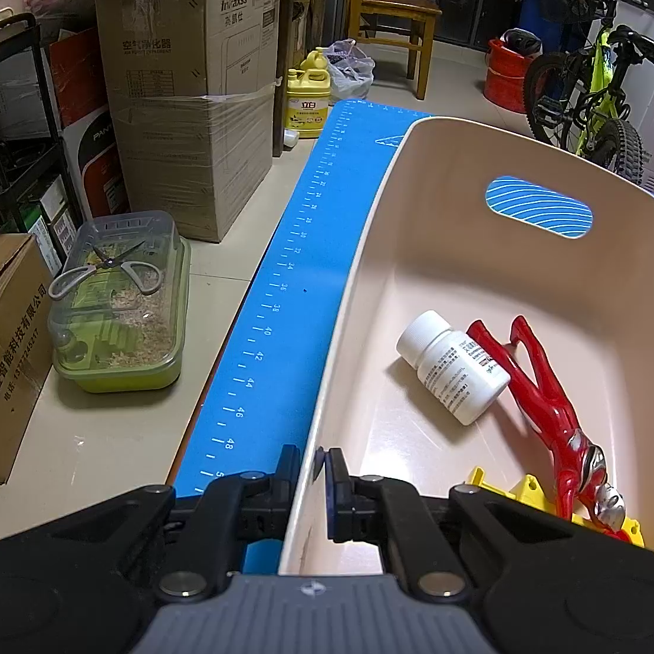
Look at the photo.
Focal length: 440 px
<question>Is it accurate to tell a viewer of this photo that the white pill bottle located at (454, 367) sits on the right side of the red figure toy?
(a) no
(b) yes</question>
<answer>a</answer>
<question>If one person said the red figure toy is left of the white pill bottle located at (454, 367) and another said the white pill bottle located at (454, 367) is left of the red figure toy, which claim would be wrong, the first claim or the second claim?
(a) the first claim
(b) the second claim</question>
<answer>a</answer>
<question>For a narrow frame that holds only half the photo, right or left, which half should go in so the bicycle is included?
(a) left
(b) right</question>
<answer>b</answer>
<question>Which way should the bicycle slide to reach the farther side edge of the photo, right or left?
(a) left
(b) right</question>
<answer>a</answer>
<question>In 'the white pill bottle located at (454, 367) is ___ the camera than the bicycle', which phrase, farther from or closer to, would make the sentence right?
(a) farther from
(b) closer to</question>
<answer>b</answer>
